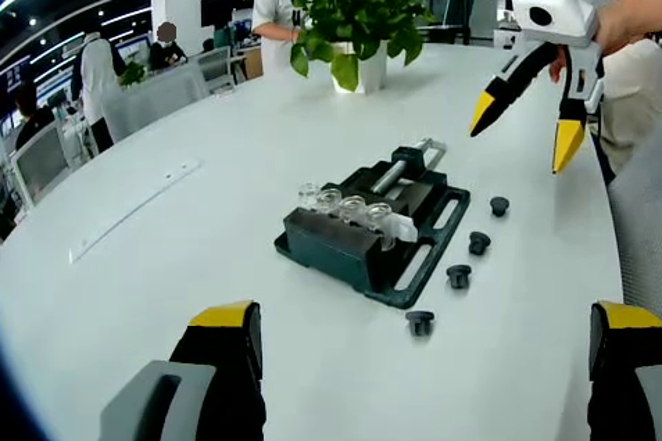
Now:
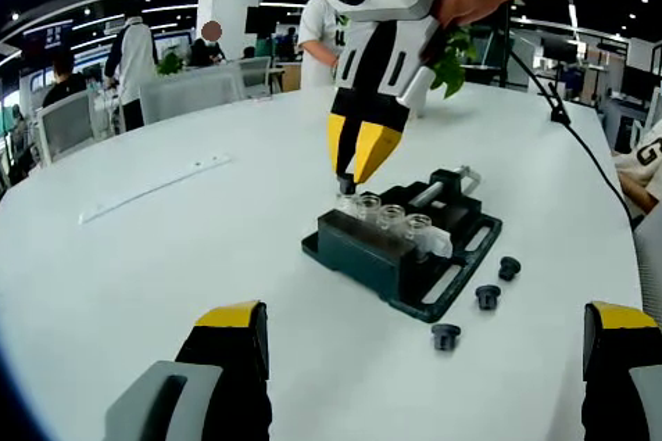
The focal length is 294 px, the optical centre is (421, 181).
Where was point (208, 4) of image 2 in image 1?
[162, 5]
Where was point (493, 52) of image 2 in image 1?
[453, 10]
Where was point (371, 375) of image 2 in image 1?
[354, 368]
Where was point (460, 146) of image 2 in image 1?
[424, 114]
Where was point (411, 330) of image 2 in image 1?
[386, 319]
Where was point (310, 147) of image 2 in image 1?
[274, 138]
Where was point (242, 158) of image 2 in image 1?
[210, 162]
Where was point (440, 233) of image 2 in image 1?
[403, 219]
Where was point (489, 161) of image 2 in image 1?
[453, 127]
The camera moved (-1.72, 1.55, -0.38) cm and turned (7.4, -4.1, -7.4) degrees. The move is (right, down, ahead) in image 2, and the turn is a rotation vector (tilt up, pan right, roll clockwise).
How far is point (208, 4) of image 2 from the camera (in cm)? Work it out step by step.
Same point in image 1: (162, 5)
Lens distortion: too large to triangulate
Depth ≈ 366.9 cm
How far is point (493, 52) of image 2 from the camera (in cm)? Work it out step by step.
Same point in image 1: (453, 10)
Lens distortion: too large to triangulate
Depth ≈ 181.4 cm
